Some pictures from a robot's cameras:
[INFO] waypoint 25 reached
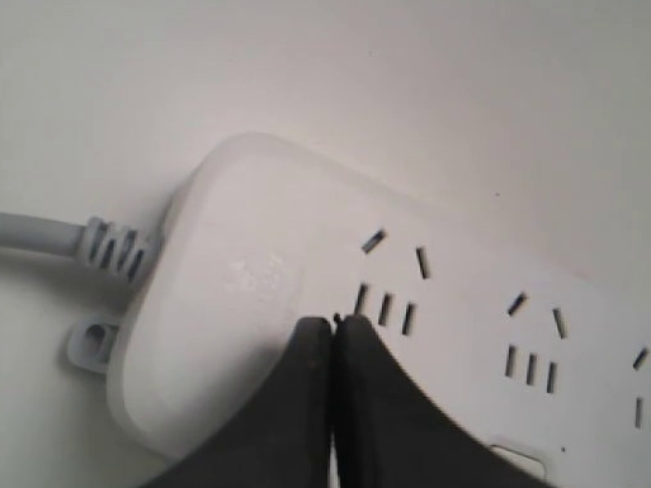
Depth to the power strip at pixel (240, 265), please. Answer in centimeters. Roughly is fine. 14 cm
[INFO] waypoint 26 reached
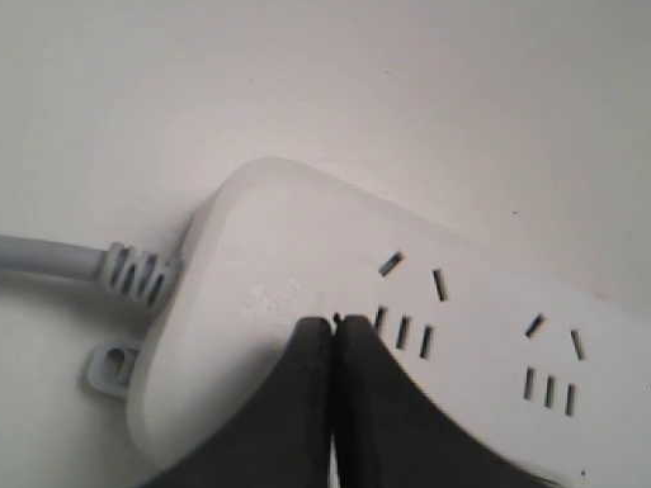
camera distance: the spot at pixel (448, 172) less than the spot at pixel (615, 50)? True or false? true
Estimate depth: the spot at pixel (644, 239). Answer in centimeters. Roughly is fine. 23 cm
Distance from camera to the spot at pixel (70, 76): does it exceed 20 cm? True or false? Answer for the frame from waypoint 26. false
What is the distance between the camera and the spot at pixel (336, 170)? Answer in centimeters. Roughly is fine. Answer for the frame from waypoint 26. 18 cm
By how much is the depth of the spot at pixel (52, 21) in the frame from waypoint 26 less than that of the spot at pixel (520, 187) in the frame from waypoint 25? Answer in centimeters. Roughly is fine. 5 cm
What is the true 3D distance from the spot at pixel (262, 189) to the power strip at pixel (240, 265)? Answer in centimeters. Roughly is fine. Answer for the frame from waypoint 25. 2 cm
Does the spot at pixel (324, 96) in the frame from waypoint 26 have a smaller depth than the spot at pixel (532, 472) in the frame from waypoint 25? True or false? false
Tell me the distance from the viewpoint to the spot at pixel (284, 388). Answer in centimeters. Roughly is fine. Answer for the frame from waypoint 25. 9 cm
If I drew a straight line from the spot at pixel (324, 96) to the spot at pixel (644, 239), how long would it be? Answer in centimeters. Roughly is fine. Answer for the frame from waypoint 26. 13 cm
